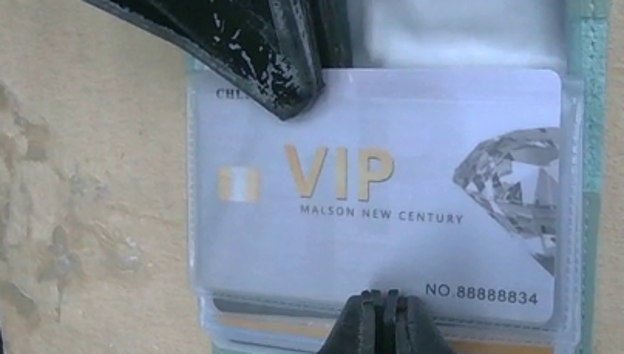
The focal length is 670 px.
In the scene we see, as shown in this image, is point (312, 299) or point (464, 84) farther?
point (312, 299)

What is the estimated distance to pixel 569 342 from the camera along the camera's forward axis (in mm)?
143

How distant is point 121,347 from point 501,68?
144mm

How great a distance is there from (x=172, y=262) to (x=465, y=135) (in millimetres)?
102

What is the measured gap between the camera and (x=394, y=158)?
148mm

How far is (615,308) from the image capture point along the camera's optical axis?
159mm

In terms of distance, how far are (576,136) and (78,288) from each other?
0.158 meters

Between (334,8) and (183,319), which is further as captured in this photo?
(183,319)

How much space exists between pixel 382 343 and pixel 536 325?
51 millimetres

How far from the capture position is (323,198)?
0.157 m

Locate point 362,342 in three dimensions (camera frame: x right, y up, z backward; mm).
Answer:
(8, -26, -105)

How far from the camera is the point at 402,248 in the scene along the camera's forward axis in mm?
151

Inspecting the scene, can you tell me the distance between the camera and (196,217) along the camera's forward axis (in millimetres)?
174

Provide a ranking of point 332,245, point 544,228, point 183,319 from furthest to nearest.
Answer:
1. point 183,319
2. point 332,245
3. point 544,228

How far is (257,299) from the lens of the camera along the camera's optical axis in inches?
6.65

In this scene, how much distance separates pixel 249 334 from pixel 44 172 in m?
0.087

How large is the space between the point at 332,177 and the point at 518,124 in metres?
0.044

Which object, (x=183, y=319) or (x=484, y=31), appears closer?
(x=484, y=31)

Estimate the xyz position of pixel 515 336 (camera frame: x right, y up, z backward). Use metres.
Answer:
(0.045, -0.035, -0.145)

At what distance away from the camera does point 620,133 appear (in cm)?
15.1

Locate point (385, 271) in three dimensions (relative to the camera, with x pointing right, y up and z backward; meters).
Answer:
(0.017, -0.021, -0.153)

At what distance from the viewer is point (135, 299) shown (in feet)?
0.691

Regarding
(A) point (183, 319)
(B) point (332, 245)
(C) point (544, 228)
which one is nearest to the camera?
(C) point (544, 228)
